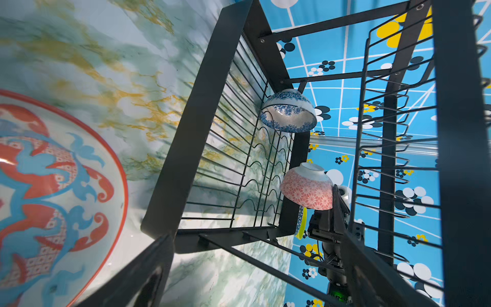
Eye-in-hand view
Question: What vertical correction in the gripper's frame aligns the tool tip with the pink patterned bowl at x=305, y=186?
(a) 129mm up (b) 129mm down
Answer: b

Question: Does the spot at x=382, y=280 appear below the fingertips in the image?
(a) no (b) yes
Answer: b

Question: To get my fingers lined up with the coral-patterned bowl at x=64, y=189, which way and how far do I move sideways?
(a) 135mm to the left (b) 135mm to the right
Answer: a

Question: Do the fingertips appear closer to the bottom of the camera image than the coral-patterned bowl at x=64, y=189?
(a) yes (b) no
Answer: a

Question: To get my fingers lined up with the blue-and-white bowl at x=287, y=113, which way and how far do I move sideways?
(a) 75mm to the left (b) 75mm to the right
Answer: b

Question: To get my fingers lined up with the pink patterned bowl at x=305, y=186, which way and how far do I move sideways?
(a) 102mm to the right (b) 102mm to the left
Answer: a

